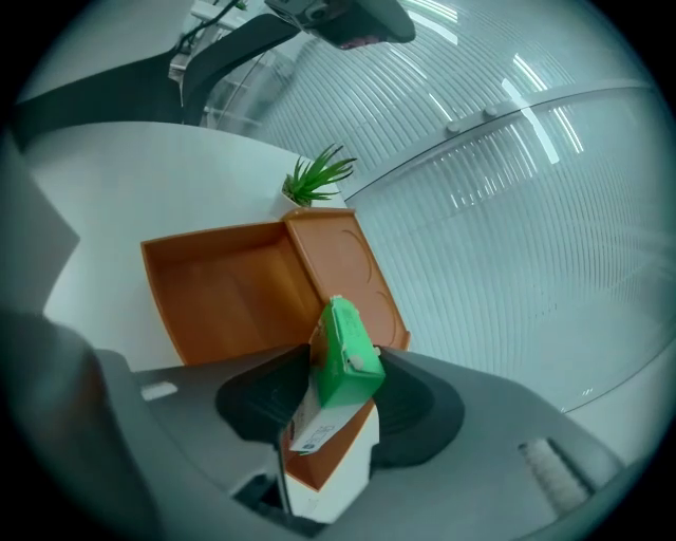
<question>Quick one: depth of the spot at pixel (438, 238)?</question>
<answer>roughly 34.5 centimetres</answer>
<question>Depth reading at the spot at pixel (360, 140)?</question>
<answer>roughly 38.2 centimetres</answer>
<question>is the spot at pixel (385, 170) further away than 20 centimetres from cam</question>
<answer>yes</answer>
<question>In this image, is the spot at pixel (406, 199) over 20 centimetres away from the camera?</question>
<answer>yes</answer>
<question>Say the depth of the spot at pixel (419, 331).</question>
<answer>roughly 41.4 centimetres</answer>
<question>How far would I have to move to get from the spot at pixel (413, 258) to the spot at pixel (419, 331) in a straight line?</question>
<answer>roughly 21.3 centimetres</answer>
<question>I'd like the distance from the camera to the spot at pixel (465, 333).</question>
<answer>roughly 34.5 centimetres</answer>
